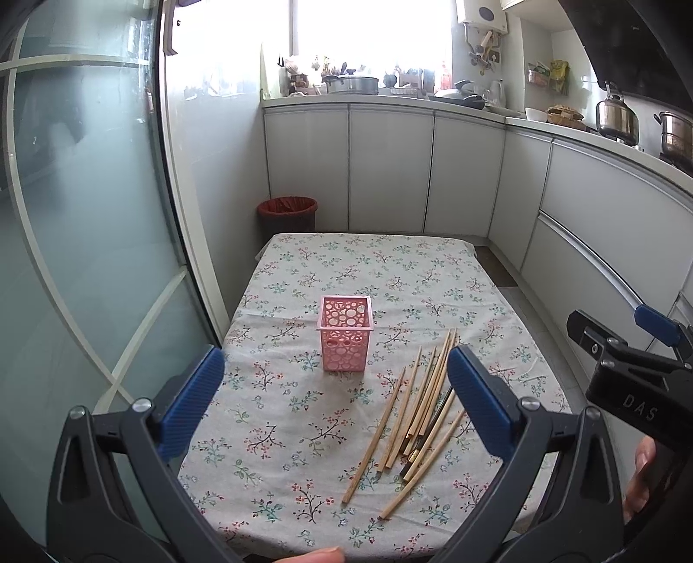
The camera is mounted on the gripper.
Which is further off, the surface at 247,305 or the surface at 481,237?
the surface at 481,237
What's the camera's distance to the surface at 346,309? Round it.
approx. 42 centimetres
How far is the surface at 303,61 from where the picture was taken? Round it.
approx. 132 centimetres
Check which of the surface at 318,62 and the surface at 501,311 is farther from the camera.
the surface at 318,62
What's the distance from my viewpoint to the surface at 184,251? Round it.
approx. 41 centimetres
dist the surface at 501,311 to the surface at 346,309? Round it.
approx. 35 centimetres
